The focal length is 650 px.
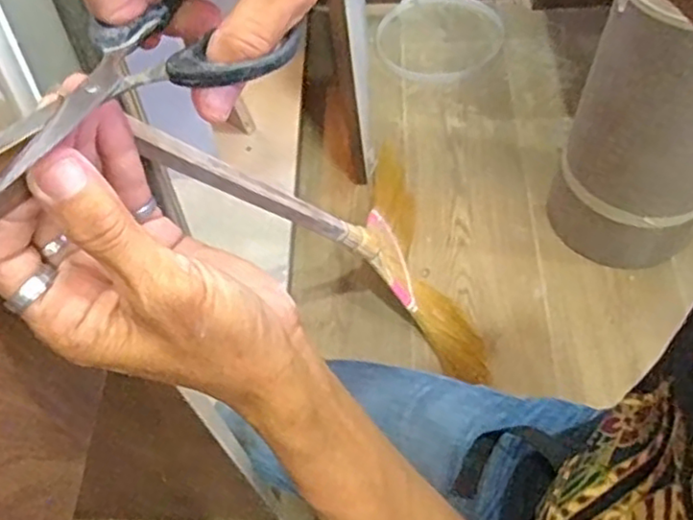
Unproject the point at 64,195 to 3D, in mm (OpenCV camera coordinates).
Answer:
(-93, -21, 212)

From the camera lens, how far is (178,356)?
239mm

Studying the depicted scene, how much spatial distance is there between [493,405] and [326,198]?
22.56 inches

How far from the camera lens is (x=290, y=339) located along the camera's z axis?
0.269 meters

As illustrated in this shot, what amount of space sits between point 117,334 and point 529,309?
2.740 feet

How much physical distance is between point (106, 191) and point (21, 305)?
54 mm

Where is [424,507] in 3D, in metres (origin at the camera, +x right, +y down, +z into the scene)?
(0.038, 0.121, 0.324)

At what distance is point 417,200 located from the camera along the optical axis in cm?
111.4

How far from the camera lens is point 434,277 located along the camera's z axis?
1.018m

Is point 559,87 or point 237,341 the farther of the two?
point 559,87

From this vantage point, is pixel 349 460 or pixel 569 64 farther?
pixel 569 64

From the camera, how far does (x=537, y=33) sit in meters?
1.287

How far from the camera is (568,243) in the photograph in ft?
3.466

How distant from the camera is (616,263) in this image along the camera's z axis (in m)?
1.044

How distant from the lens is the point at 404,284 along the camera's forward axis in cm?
96.1

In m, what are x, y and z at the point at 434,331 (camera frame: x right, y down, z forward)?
(0.129, 0.105, 0.964)

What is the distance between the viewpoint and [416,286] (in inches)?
39.77

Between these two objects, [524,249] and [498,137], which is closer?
[524,249]

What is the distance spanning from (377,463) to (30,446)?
0.151 meters

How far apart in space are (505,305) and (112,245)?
0.842m

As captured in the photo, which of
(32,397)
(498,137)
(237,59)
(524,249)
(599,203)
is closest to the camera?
(237,59)

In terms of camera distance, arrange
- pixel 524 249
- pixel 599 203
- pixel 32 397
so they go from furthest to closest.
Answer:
pixel 524 249 → pixel 599 203 → pixel 32 397

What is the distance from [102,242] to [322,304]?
0.795m
